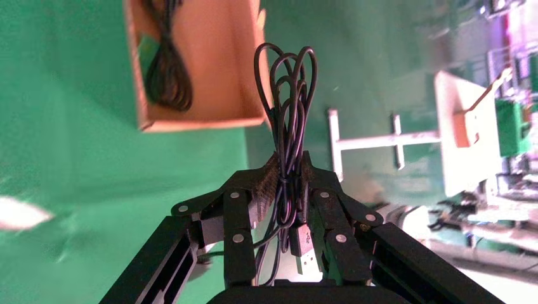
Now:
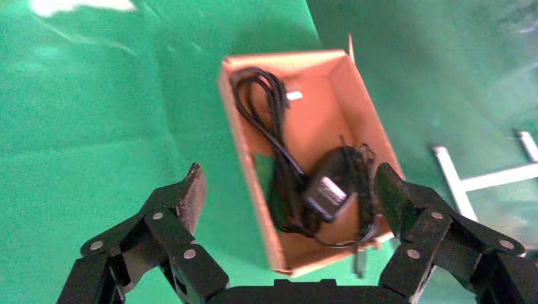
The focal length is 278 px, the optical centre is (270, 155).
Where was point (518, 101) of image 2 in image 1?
[402, 91]
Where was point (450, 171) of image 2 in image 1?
[335, 131]
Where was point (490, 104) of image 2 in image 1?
[382, 87]
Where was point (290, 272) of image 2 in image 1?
[151, 122]
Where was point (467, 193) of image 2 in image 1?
[342, 151]
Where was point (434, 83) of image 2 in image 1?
[345, 55]
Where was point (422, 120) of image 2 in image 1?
[326, 83]
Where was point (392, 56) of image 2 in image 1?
[317, 17]
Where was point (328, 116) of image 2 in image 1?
[220, 26]
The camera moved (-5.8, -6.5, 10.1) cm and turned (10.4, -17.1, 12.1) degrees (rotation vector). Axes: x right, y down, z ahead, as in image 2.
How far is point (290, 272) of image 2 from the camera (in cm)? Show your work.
Match in image 1: (151, 122)
Lens distortion: small
Without the rotation = (151, 122) rotated by (-10.4, 17.1, -12.1) degrees = (241, 189)
Shift in y = 189 - 272 = -83 px
Pixels from centre = 189 - 155 = 34 px
Depth = (focal length * move down - pixels from centre * move ahead) / shift = (278 * (-6.5) - 34 * 10.1) / (-83) = (-1807 - 343.4) / (-83) = -2150.4 / (-83) = 25.9 cm
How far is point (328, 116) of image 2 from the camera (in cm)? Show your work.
Match in image 1: (220, 26)
Lens distortion: small
Without the rotation = (220, 26) rotated by (-10.4, 17.1, -12.1) degrees = (285, 89)
Shift in x = 285 - 328 = -43 px
Pixels from centre = 285 - 270 = 15 px
Depth = (focal length * move right - pixels from centre * move ahead) / shift = (278 * (-5.8) - 15 * 10.1) / (-43) = (-1612.4 - 151.5) / (-43) = -1763.9 / (-43) = 41.0 cm
